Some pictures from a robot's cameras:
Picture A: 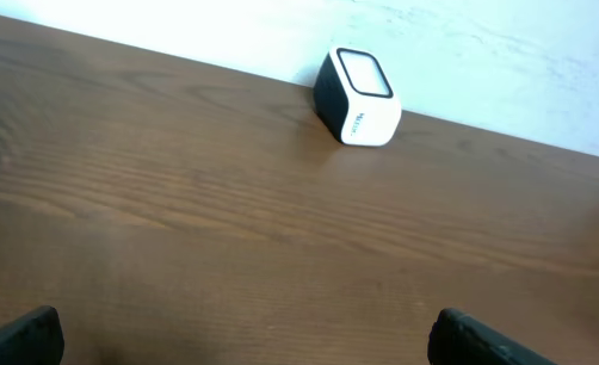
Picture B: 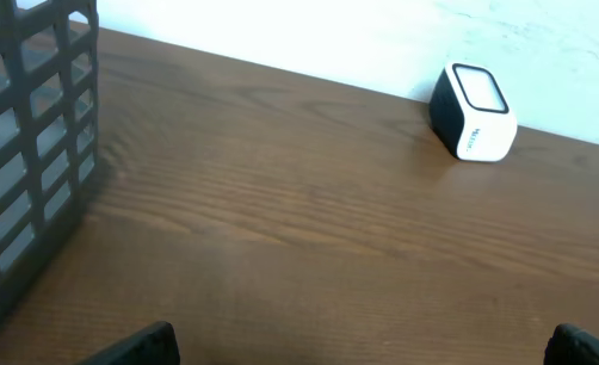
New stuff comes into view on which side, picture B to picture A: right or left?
right
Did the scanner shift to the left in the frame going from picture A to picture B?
no
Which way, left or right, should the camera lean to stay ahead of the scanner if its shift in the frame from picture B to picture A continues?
left
